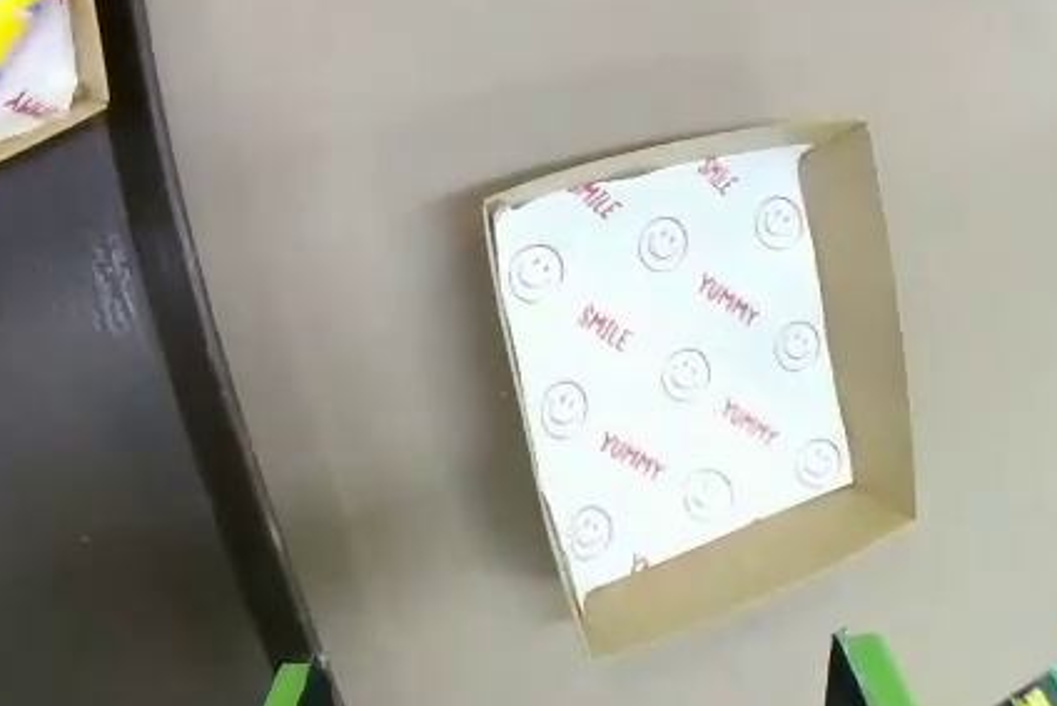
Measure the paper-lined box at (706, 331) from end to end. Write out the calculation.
Actual size ~ 15.0 cm
Edge pixels: (667, 145), (762, 594)
Size in pixels = sqrt((762 - 667)**2 + (594 - 145)**2) = 459 px
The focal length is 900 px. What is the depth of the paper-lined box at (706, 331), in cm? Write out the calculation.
Depth = focal length * actual size / size in pixels = 900 * 15.0 / 459 = 29.4 cm
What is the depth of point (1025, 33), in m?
0.333
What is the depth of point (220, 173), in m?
0.232
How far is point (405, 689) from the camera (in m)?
0.279
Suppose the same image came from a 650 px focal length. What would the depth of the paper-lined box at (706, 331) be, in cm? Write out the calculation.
Depth = focal length * actual size / size in pixels = 650 * 15.0 / 459 = 21.2 cm
